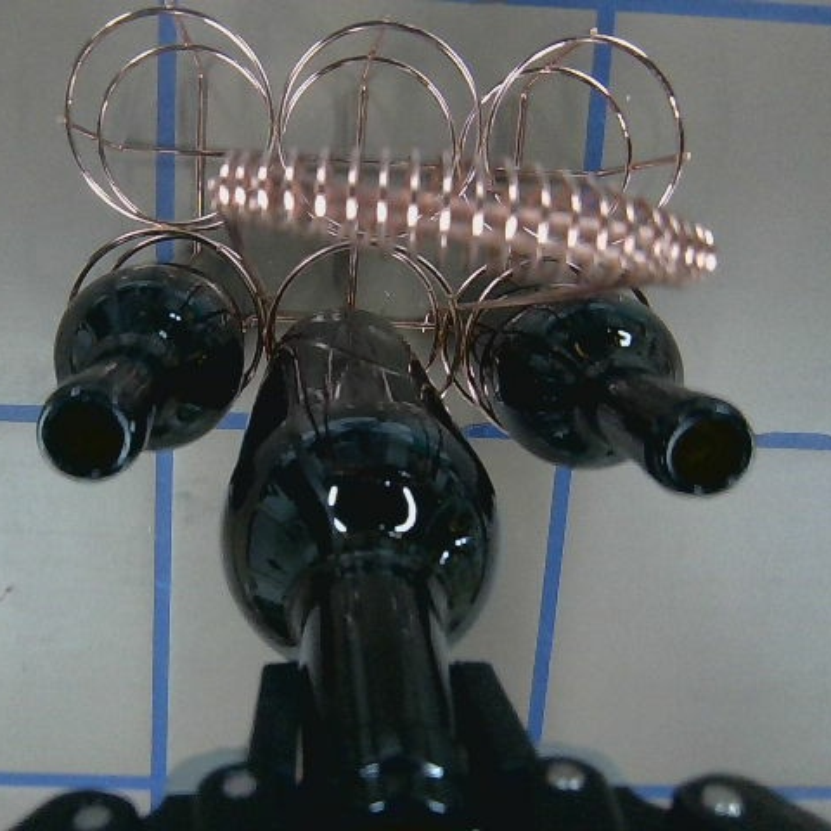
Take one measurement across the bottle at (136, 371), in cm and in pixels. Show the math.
Physical size ≈ 6.9 cm
Edges: (54, 354), (235, 393)
Size in the image = √((235 - 54)² + (393 - 354)²) = 185 px
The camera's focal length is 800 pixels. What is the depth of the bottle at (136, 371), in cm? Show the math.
Depth = focal length · physical size / size in the image = 800 · 6.9 / 185 = 29.8 cm
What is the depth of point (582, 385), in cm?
28.6
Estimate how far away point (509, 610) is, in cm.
49.5
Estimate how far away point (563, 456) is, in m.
0.313
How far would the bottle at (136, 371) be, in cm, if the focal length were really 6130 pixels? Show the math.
Depth = focal length · physical size / size in the image = 6130 · 6.9 / 185 = 228.6 cm
